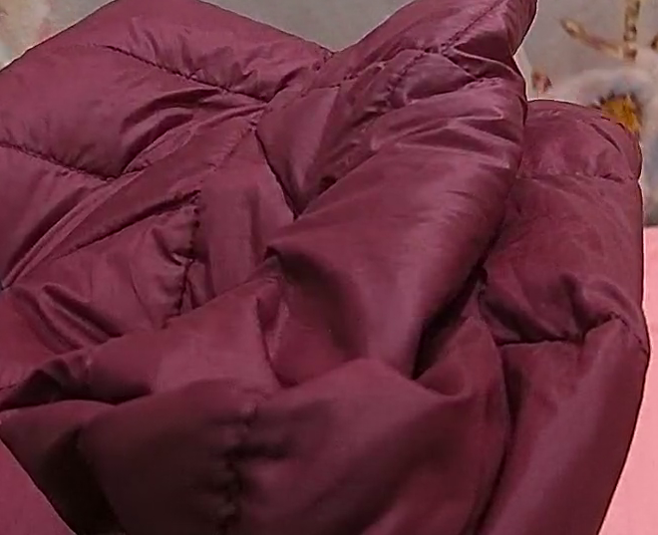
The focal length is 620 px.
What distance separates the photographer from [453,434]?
0.066 m

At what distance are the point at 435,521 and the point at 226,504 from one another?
0.023 m

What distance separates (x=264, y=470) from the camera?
2.45 inches

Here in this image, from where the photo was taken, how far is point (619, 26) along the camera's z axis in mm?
538

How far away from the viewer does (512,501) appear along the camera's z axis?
0.215 ft

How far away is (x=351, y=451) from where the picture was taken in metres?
0.061

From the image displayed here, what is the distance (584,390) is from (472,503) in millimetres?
23

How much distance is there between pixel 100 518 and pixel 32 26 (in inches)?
30.28

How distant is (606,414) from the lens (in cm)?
7.5

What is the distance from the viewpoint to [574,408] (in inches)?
2.89

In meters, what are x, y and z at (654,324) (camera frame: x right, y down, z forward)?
(0.290, 0.052, 0.495)

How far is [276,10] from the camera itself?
592 mm

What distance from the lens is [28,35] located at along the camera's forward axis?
0.681m

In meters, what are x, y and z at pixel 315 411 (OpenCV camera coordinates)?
(-0.001, 0.015, 0.063)

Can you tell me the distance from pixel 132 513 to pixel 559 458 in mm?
52

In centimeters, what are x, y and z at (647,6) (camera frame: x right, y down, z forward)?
(32.6, -26.1, 52.7)
